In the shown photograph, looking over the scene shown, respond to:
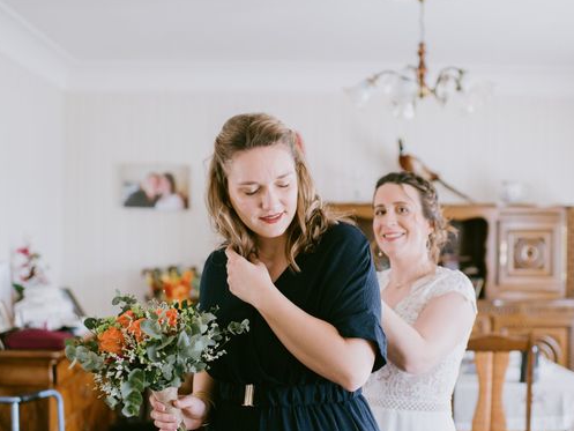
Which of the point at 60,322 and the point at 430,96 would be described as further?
the point at 430,96

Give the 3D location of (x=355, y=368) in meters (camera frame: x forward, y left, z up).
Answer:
(1.36, -0.12, -0.27)

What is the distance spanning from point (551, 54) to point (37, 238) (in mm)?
3706

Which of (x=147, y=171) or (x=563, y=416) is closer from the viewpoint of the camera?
(x=563, y=416)

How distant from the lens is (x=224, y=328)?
1502mm

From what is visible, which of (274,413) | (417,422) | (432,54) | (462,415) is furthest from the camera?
(432,54)

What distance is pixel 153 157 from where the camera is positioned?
5766 millimetres

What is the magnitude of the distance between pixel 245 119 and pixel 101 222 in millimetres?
4523

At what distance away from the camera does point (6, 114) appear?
182 inches

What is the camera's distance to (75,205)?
577 cm

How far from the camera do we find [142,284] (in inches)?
225

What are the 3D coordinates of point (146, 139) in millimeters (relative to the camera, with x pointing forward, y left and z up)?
(5774, 1052, 568)

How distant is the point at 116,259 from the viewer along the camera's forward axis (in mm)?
5762

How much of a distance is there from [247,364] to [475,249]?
4.50 meters

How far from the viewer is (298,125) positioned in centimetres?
577

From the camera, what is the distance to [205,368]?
1406mm

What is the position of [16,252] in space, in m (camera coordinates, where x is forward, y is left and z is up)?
(4.66, 1.63, -0.22)

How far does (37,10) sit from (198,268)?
218 cm

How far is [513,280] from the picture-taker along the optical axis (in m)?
5.34

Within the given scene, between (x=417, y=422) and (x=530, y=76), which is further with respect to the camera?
(x=530, y=76)

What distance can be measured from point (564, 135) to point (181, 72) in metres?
2.92

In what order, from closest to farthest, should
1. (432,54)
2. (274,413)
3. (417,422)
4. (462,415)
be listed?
1. (274,413)
2. (417,422)
3. (462,415)
4. (432,54)

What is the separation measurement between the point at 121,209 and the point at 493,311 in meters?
2.80
